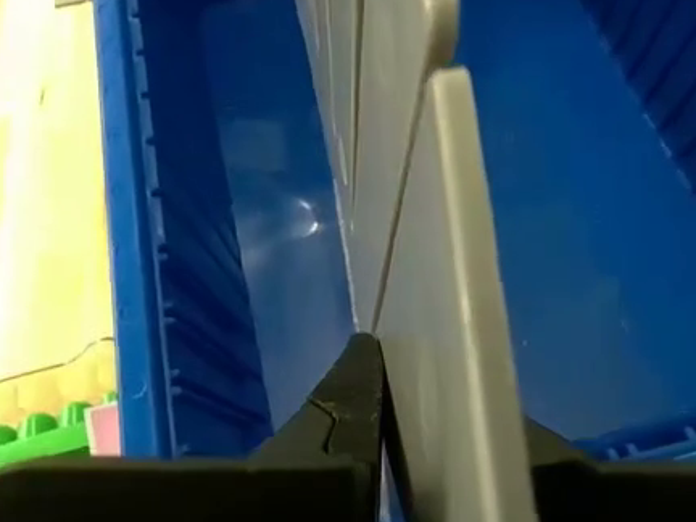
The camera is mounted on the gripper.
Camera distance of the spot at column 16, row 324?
44.3cm
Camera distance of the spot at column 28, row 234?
47.7cm
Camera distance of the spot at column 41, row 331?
43.9cm
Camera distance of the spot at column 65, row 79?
54.5cm
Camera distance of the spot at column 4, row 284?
45.8cm
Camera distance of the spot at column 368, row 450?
6.1cm
